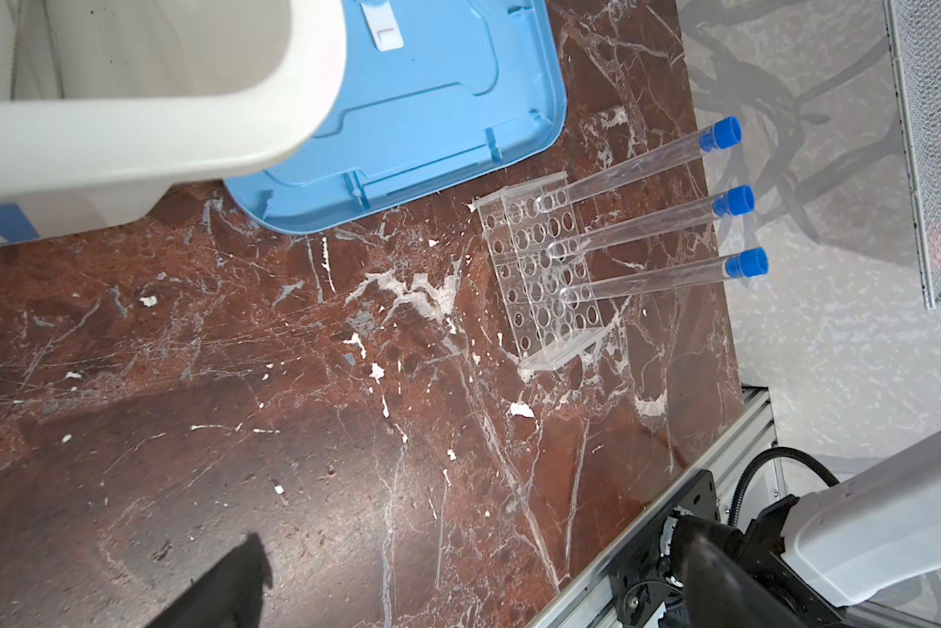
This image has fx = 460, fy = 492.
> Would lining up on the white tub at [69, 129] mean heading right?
No.
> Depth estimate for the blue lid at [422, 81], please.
318 mm.
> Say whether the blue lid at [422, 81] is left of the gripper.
Yes.
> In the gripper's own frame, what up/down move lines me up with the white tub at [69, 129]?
Up 79 mm.
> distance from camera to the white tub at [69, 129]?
77 mm.
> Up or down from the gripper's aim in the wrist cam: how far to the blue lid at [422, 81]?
Up 77 mm.
